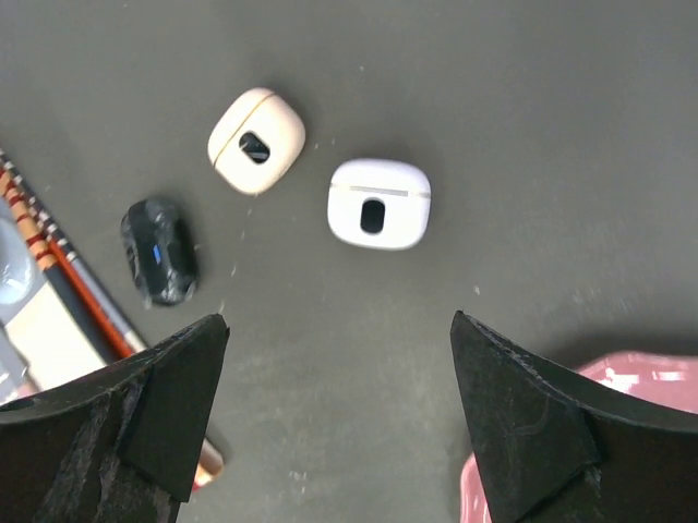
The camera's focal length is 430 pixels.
Which is the more distant of the black charging case at pixel (159,251) and the white charging case at pixel (378,203)?
the black charging case
Width across the cream charging case at pixel (255,140), please.
53 millimetres
Tell me if the white charging case at pixel (378,203) is wider than 30 millimetres. Answer yes or no.
yes
Estimate how far from the lens the cream charging case at pixel (255,140) is.
226 millimetres
